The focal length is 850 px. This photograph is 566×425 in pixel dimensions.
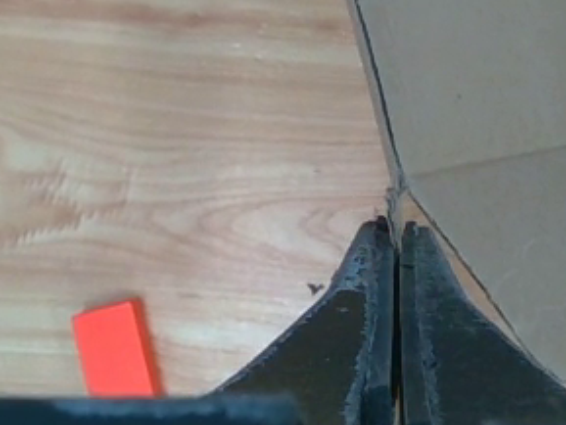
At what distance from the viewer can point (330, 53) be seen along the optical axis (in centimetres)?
35.1

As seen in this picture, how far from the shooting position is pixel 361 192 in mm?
349

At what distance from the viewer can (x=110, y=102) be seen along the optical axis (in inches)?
14.20

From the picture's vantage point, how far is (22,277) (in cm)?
36.5

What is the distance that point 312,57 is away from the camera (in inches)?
13.84

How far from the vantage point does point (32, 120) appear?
14.36 inches

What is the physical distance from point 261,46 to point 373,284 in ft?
0.837

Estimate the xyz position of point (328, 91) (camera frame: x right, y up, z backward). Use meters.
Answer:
(0.019, 0.051, -0.351)

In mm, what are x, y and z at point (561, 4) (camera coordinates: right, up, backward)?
(114, 85, -330)

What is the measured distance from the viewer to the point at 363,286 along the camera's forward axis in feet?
0.364

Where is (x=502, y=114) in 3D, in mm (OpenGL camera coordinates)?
(86, 38, -322)

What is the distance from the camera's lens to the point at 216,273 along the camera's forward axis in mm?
356

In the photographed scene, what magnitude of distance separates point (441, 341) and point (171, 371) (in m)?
0.277

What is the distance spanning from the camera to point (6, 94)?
14.41 inches

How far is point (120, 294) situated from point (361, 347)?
27.9 cm

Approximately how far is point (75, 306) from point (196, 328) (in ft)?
0.164

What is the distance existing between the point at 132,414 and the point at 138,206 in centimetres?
32.8

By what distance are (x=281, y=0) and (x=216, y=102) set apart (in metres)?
0.050
